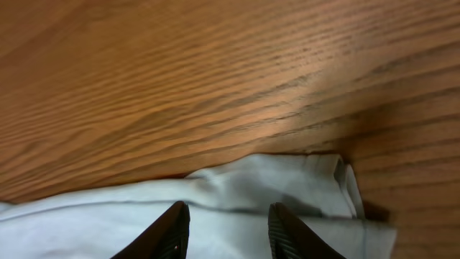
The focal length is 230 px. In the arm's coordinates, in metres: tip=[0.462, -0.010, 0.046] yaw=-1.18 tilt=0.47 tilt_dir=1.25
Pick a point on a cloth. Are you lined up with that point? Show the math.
Cloth: pixel (82, 224)
Where the gripper would land: (259, 174)
Gap right in the picture: about -0.165 m
Gap up in the picture: about -0.070 m
Picture right, in the arm's axes = (cos(yaw), sin(yaw)) = (cos(-1.18), sin(-1.18)) = (0.381, -0.925)
Picture up, in the arm's axes = (-sin(yaw), cos(yaw)) = (0.925, 0.381)
Move = gap right * picture right + gap up * picture up = -0.165 * (0.381, -0.925) + (-0.070) * (0.925, 0.381) = (-0.128, 0.126) m
Target = tip + move = (0.462, -0.010) + (-0.128, 0.126) = (0.334, 0.116) m
Length of the move = sqrt((-0.128)^2 + 0.126^2) = 0.180 m
Lined up (within 0.02 m)? 0.180 >= 0.02, so no
